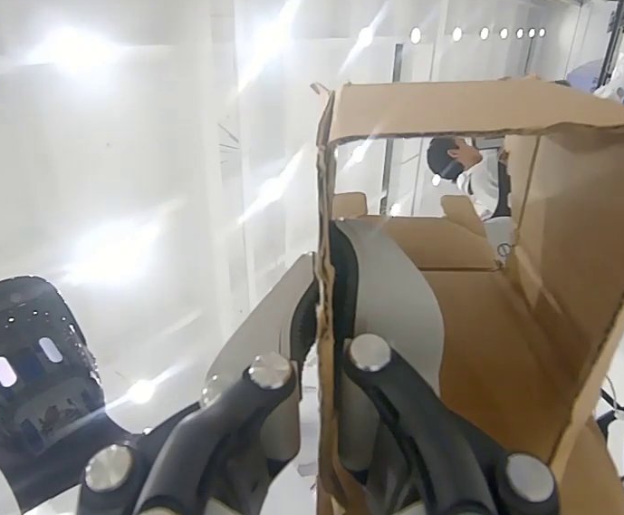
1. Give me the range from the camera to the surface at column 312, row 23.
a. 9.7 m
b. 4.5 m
b.
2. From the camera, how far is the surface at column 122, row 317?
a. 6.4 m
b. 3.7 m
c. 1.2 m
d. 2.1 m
b.
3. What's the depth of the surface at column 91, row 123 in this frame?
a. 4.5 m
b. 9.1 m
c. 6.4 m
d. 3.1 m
d.
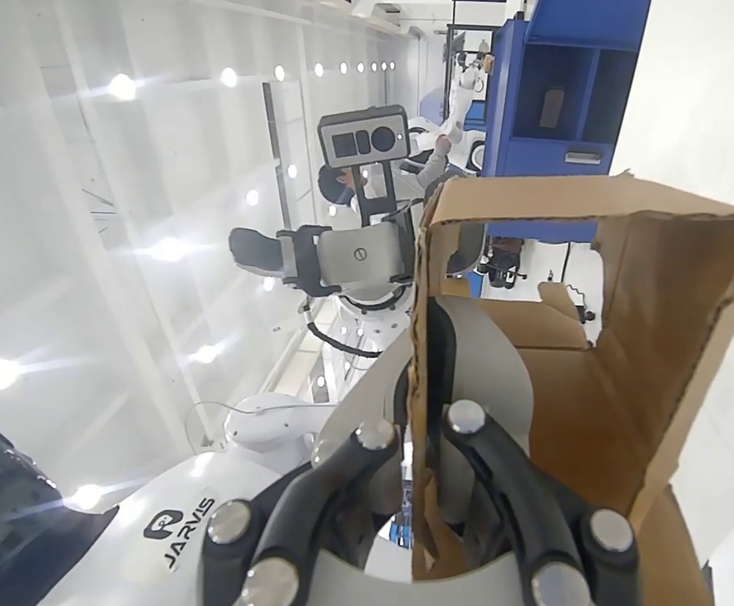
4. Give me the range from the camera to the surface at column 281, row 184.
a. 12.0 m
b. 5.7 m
b.
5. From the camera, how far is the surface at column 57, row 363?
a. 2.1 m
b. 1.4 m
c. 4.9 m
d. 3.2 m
d.
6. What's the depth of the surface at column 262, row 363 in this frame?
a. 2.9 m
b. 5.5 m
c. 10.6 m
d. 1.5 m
b.
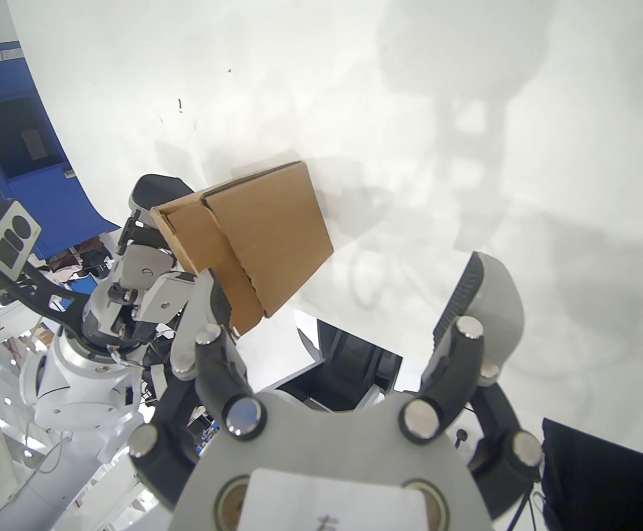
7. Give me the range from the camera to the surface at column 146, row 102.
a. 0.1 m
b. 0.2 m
b.
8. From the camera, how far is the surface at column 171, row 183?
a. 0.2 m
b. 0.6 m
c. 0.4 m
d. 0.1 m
a.
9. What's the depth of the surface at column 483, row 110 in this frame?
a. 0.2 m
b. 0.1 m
b.
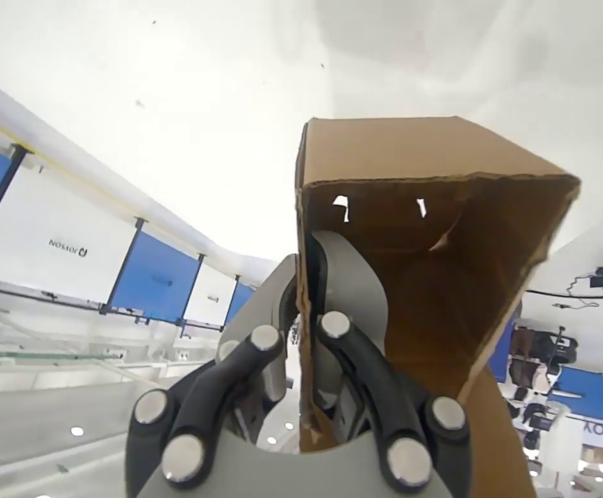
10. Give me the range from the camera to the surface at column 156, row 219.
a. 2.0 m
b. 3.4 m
b.
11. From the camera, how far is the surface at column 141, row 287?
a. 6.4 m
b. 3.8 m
b.
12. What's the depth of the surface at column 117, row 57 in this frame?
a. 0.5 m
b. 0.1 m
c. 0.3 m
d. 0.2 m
d.
